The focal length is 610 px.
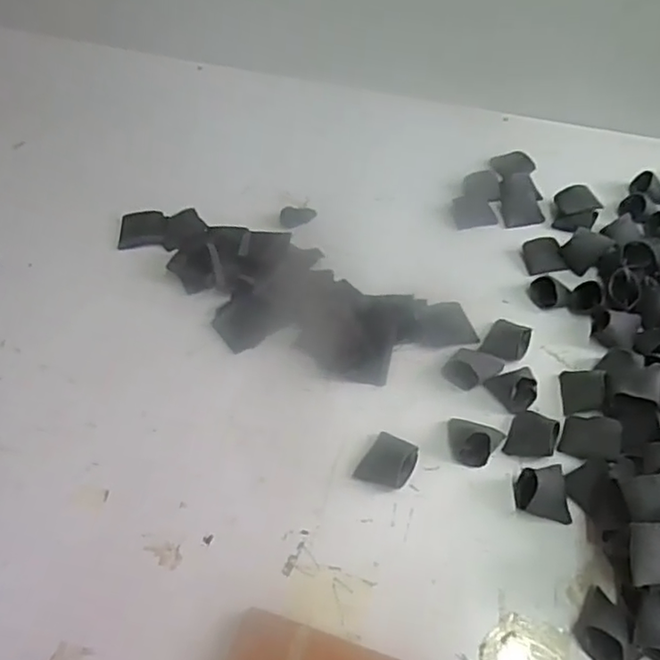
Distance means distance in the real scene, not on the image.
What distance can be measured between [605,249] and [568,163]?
18.3 cm

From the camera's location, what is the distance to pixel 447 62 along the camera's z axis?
1.089 m

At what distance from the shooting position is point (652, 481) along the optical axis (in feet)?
1.303

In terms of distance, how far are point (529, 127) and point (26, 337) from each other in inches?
25.34

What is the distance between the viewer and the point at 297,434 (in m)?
0.494

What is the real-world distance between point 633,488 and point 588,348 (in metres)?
0.182

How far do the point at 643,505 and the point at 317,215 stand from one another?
1.373 ft

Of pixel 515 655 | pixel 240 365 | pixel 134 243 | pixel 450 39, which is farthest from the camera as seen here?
pixel 450 39

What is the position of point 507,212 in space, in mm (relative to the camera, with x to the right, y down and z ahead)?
(194, -129, 673)

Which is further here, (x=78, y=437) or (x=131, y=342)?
(x=131, y=342)

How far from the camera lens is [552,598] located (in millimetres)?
416

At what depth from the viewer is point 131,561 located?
1.413 feet

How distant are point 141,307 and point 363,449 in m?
0.257

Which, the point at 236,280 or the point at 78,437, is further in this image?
the point at 236,280

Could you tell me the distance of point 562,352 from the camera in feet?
1.816

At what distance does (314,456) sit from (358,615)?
0.122 metres

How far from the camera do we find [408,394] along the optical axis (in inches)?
20.54

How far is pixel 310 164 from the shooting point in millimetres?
739

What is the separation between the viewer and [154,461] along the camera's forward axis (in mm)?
480

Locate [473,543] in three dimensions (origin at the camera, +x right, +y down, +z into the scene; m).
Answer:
(0.103, 0.154, 0.440)

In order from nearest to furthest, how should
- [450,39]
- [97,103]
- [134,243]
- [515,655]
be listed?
[515,655] < [134,243] < [97,103] < [450,39]

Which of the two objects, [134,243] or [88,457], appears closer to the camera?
[88,457]

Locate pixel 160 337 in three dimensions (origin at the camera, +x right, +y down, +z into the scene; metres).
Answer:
(-0.155, 0.007, 0.561)
